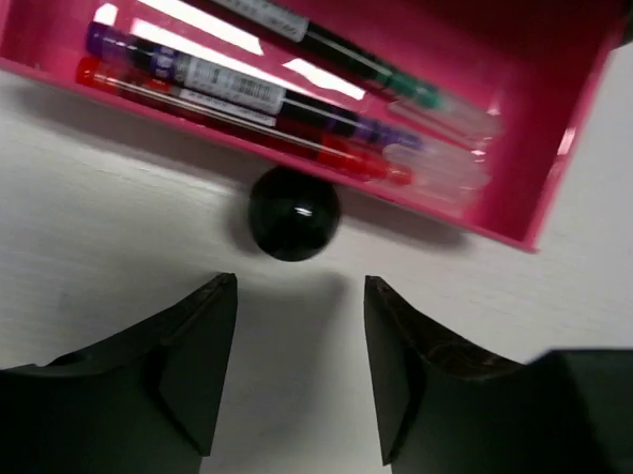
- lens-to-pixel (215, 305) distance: 12.0 cm
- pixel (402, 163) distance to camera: 15.6 cm
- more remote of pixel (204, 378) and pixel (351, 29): pixel (351, 29)
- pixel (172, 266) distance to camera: 14.8 cm
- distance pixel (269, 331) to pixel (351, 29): 11.6 cm
